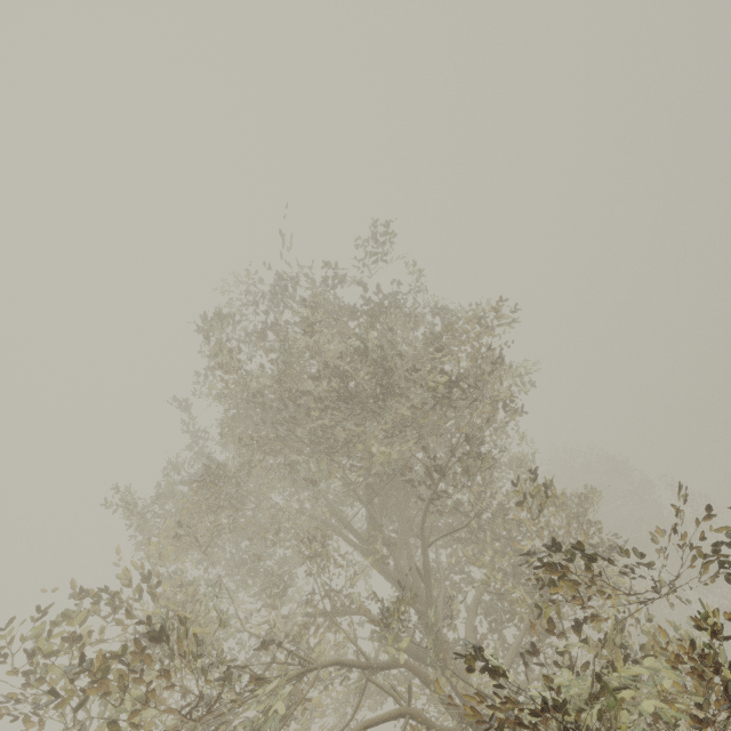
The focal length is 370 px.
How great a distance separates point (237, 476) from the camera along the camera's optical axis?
7879 mm

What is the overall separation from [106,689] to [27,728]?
3.88ft

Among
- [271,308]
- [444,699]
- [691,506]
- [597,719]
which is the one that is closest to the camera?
[597,719]

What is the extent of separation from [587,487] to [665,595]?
237 inches

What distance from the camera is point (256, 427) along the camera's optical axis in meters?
9.02

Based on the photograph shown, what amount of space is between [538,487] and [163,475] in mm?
8367

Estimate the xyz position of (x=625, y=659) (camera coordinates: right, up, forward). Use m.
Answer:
(3.10, -3.51, 4.37)

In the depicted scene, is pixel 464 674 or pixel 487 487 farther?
pixel 464 674

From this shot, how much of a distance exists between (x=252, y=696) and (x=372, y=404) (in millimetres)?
4579

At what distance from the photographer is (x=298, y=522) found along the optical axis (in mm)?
7238

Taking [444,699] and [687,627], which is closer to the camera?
[444,699]

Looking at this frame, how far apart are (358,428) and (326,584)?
111 inches

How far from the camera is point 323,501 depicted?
10.1 meters

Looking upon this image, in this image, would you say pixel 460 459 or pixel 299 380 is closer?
pixel 460 459

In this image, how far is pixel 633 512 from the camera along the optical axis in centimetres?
2666

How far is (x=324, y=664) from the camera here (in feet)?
17.2

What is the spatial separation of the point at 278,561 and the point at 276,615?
7.84ft

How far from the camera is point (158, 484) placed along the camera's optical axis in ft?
29.1

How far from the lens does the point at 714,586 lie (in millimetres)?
20656

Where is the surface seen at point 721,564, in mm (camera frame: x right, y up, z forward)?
(3580, -2006, 3678)

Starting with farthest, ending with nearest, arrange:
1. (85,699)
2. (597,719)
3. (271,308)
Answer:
(271,308) > (597,719) > (85,699)

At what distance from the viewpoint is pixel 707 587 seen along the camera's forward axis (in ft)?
70.2
